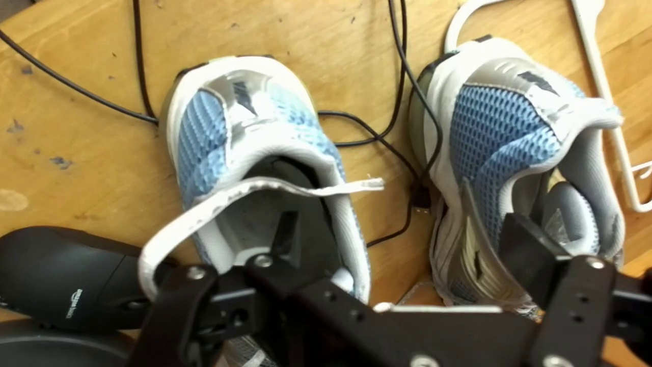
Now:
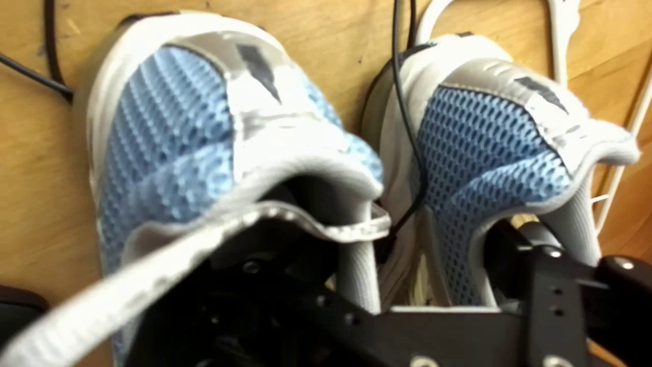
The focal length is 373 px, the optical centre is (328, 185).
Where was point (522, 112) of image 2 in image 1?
[524, 99]
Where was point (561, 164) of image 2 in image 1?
[553, 134]
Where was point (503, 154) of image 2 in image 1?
[513, 132]
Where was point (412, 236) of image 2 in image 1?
[459, 202]
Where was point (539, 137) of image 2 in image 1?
[537, 117]
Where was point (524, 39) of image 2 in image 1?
[549, 27]
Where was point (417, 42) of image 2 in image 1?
[446, 50]
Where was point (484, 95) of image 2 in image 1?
[495, 89]
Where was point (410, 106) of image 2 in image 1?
[443, 102]
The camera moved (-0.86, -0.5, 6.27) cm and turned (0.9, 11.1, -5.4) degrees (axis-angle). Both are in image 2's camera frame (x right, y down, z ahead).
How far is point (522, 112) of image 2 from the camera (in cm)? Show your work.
In image 1: (524, 99)
Lens distortion: small
Without the rotation = (524, 99) rotated by (-0.9, -11.1, 5.4) degrees = (445, 126)
Shift in x = 445 − 522 = -77 px
Pixels from centre = 445 − 328 = 117 px
Depth = (focal length × move right − pixels from centre × move ahead) ÷ shift = (373 × (-0.86) − 117 × 6.27) ÷ (-77) = (-320.78 − 733.59) ÷ (-77) = -1054.37 ÷ (-77) = 13.7 cm
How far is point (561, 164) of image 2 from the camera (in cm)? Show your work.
In image 1: (553, 134)
Lens distortion: small
Without the rotation = (553, 134) rotated by (-0.9, -11.1, 5.4) degrees = (467, 160)
Shift in x = 467 − 561 = -94 px
Pixels from centre = 467 − 328 = 139 px
Depth = (focal length × move right − pixels from centre × move ahead) ÷ shift = (373 × (-0.86) − 139 × 6.27) ÷ (-94) = (-320.78 − 871.53) ÷ (-94) = -1192.31 ÷ (-94) = 12.7 cm
